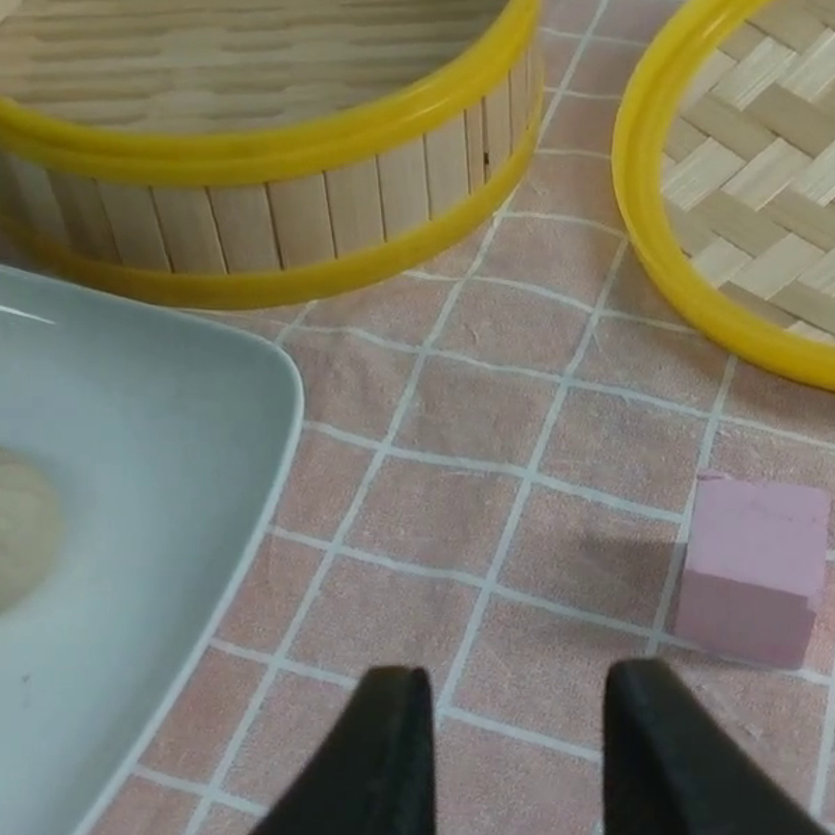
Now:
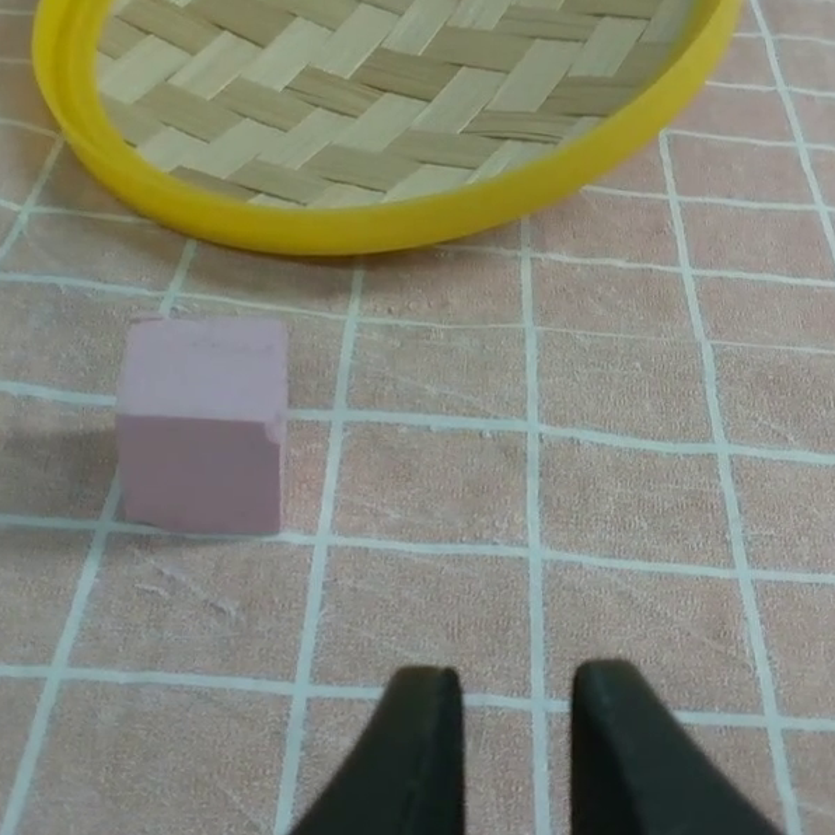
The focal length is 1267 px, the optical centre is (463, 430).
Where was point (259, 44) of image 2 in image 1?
[810, 153]
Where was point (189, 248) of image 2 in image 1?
[731, 365]
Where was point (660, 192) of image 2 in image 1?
out of view
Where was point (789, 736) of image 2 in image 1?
out of view
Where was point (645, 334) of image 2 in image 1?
out of view
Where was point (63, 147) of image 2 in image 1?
[628, 249]
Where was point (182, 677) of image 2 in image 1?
hidden
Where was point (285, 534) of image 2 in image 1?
[804, 671]
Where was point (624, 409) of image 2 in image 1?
out of view
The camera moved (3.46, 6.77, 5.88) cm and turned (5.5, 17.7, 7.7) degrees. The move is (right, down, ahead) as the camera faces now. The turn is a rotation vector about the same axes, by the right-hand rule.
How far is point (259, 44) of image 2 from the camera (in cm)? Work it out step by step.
Match in image 1: (810, 153)
Lens distortion: small
Corrected for the turn = (810, 153) rotated by (-5.5, -17.7, -7.7) degrees = (379, 269)
Disparity in y = 269 - 44 = 225 px
Pixels from centre = 269 - 430 = -161 px
Depth = (focal length · move down - pixels from centre · move ahead) / disparity = (1267 · 6.77 - (-161) · 5.88) / 225 = (8577.59 - (-946.68)) / 225 = 9524.27 / 225 = 42.3 cm
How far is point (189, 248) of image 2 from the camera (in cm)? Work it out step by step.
Match in image 1: (731, 365)
Lens distortion: small
Corrected for the turn = (731, 365) rotated by (-5.5, -17.7, -7.7) degrees = (333, 479)
Disparity in y = 479 - 248 = 231 px
Pixels from centre = 479 - 430 = 49 px
Depth = (focal length · move down - pixels from centre · move ahead) / disparity = (1267 · 6.77 - 49 · 5.88) / 231 = (8577.59 - 288.12) / 231 = 8289.47 / 231 = 35.9 cm
